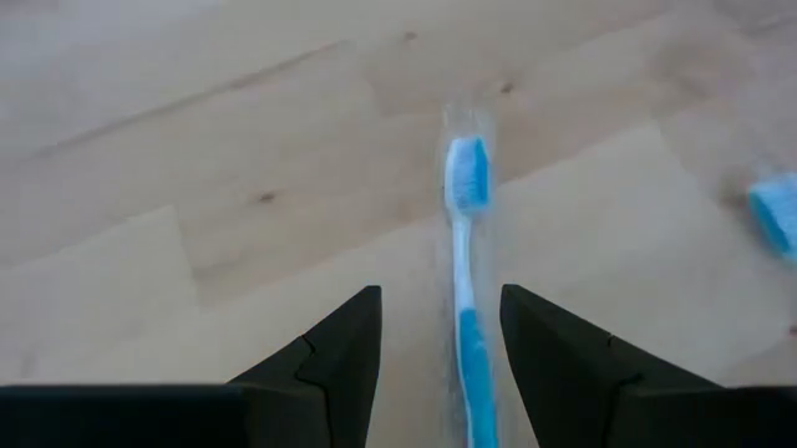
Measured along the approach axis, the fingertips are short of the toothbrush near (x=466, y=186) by 56 millimetres.
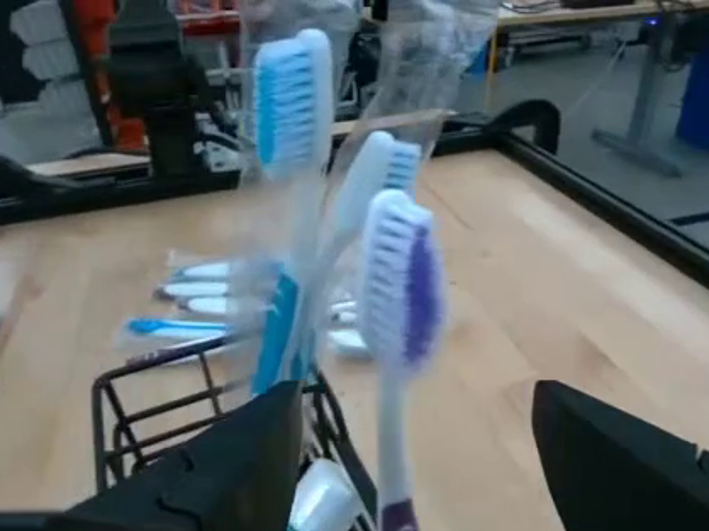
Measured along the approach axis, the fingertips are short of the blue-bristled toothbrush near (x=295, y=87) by 28 millimetres.
